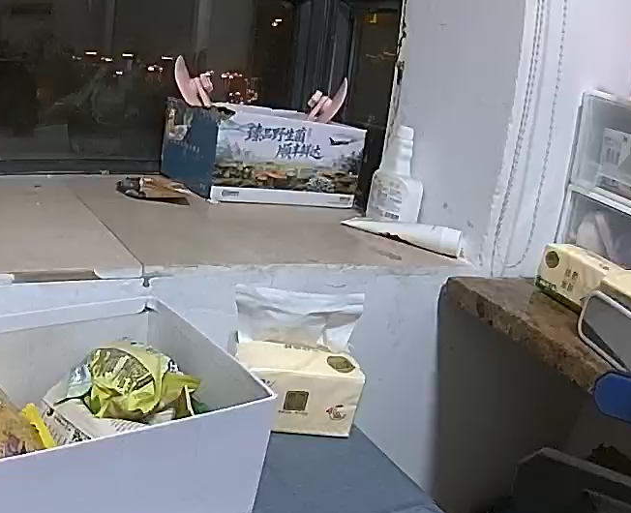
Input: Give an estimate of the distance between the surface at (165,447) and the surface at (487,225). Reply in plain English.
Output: ~69.4 cm
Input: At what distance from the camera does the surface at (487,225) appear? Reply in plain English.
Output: It's about 92.6 cm away.
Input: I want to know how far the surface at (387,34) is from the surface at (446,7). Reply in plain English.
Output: Estimated: 20.1 cm.
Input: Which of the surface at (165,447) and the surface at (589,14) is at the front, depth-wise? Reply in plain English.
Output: It looks like the surface at (165,447) is nearer.
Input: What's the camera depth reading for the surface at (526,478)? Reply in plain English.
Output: Roughly 14.2 cm.
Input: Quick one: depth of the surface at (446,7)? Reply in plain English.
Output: It's roughly 96.3 cm from the lens.
